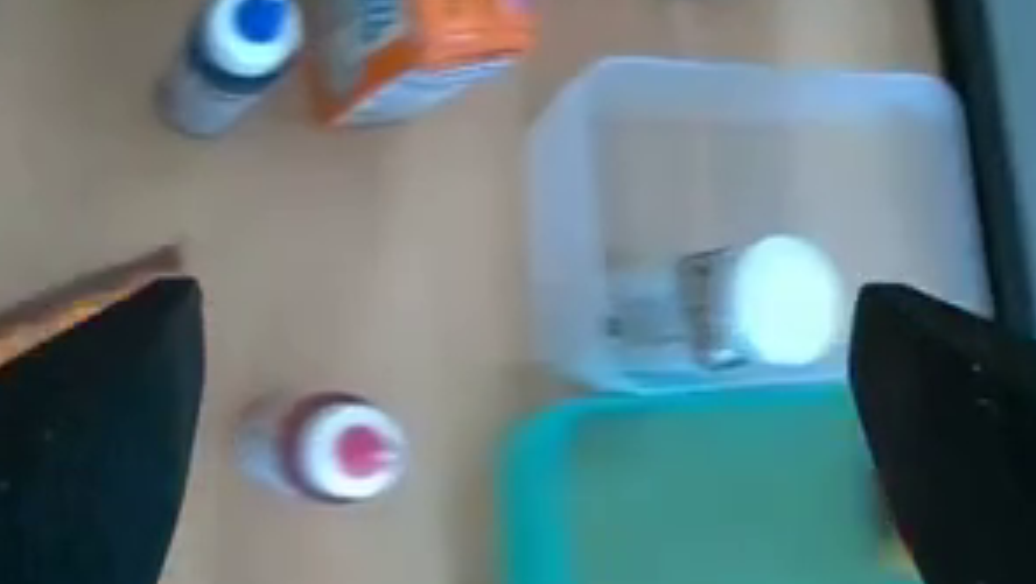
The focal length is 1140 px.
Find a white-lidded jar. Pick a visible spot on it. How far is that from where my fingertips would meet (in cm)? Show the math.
Where the fingertips would meet: pixel (543, 333), depth ~ 10.9 cm
White-lidded jar: pixel (722, 309), depth ~ 38.9 cm
Forward = object depth - fingertip depth = 38.9 - 10.9 = 28.0 cm
Right of the fingertips ~ 8.8 cm
Down from the fingertips ~ 3.9 cm
Straight-line distance = sqrt(forward**2 + right**2 + down**2) = sqrt(28.0**2 + 8.8**2 + 3.9**2) = 29.6 cm
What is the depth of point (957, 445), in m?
0.09
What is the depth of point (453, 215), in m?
0.47
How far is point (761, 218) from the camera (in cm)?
52.4
